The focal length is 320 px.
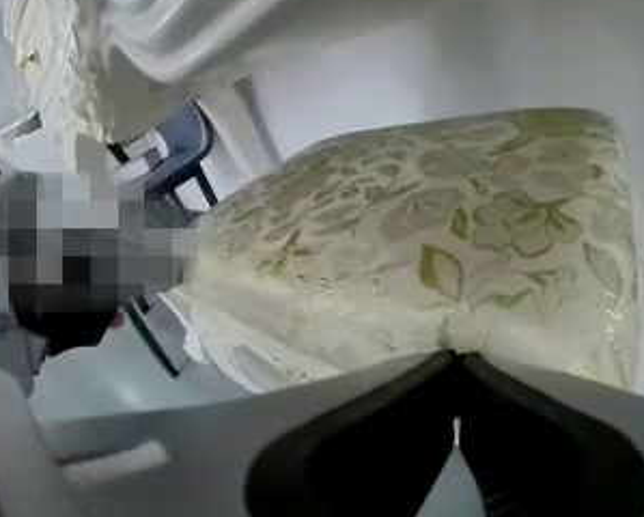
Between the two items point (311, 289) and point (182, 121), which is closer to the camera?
point (311, 289)

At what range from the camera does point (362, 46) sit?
0.493 metres

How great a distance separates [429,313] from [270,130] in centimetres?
81.5

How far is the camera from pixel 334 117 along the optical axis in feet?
2.131

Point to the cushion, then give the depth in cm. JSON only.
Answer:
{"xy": [438, 220], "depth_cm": 12.9}

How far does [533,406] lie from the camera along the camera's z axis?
6.3 centimetres

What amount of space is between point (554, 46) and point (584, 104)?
92 millimetres

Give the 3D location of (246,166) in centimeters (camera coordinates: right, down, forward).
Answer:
(-19.8, -22.4, 85.2)

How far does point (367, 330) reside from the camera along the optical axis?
0.130 meters

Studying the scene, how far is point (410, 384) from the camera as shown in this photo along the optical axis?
86 millimetres

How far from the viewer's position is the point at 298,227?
0.568 feet

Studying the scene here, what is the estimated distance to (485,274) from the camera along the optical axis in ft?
0.356

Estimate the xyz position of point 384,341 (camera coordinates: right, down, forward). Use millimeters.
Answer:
(23, 32, 126)

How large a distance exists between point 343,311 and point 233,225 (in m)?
0.107

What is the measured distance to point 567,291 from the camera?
0.092 metres

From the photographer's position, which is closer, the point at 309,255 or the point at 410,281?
the point at 410,281

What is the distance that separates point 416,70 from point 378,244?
1.457 ft

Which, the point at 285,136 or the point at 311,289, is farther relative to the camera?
the point at 285,136
